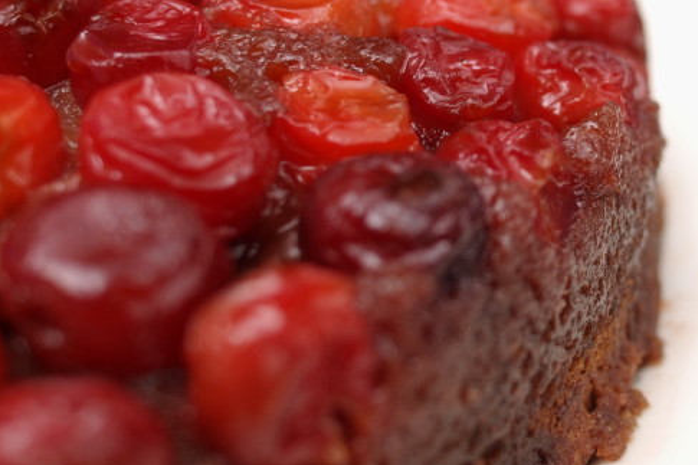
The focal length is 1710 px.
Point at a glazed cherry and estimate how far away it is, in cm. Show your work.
Location: (108, 278)
Edges: (2, 301), (226, 252)
Size in pixels = sqrt((226 - 2)**2 + (301 - 252)**2) = 229 px
Actual size ~ 1.7 cm
Depth = focal length * actual size / size in pixels = 1710 * 1.7 / 229 = 12.7 cm
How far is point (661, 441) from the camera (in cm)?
16.0
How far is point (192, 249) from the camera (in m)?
0.128
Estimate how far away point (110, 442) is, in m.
0.118
